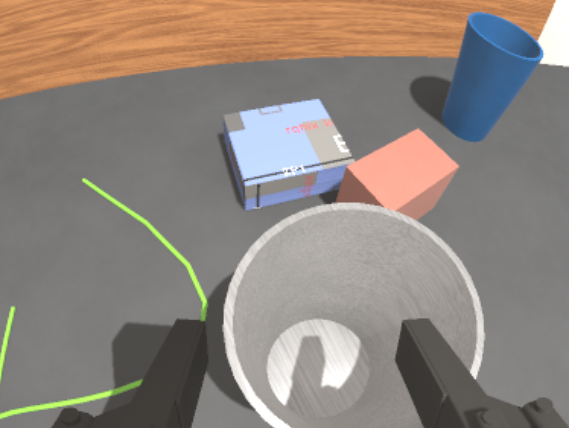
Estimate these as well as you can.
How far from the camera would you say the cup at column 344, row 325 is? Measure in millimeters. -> Depth: 212 millimeters.
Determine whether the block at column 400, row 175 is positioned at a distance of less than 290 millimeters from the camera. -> Yes
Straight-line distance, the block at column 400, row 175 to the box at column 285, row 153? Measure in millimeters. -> Around 77 millimeters.
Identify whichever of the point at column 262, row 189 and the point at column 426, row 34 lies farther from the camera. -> The point at column 426, row 34.
